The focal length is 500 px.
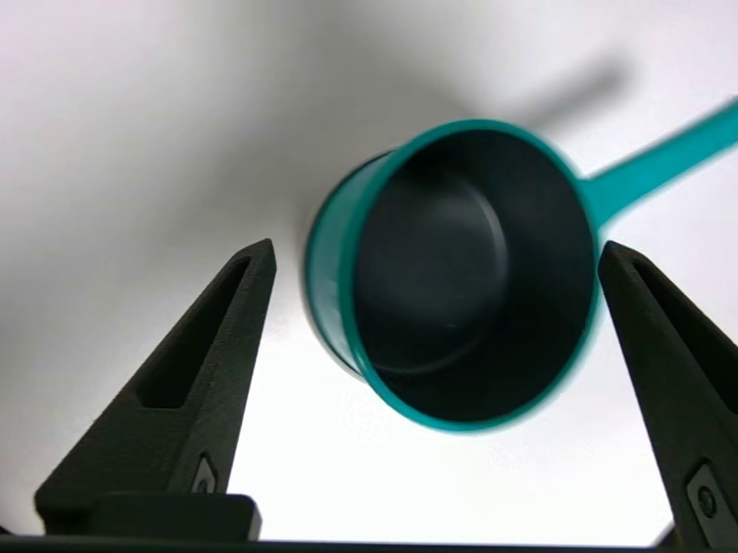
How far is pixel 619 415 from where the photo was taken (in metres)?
0.348

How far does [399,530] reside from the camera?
0.992ft

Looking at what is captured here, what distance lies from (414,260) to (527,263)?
0.183 ft

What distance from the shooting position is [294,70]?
266 mm

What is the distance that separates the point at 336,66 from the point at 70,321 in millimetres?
186

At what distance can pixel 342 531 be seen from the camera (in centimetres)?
29.1

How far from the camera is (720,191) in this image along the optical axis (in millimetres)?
356

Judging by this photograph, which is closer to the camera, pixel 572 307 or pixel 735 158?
pixel 572 307

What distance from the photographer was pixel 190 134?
0.254 meters

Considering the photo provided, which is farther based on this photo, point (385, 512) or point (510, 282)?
point (385, 512)

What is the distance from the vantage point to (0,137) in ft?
0.753

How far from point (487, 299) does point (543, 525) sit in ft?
0.615

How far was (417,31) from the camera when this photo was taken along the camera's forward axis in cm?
28.4

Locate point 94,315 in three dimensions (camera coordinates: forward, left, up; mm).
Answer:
(245, 131, -19)

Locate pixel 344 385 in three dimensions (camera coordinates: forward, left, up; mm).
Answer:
(286, 13, -62)

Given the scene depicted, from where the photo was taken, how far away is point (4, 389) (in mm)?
236

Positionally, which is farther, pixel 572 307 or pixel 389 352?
pixel 389 352

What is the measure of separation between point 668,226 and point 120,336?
35.4 centimetres

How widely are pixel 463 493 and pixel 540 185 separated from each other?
0.670ft

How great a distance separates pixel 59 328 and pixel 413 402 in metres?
0.170

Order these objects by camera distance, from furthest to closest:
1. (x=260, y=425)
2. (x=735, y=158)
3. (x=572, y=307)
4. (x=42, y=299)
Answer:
(x=735, y=158) → (x=260, y=425) → (x=42, y=299) → (x=572, y=307)

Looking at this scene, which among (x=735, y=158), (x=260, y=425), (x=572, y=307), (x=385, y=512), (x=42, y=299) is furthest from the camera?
(x=735, y=158)

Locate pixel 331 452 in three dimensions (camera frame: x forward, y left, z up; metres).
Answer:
(0.286, 0.021, -0.101)
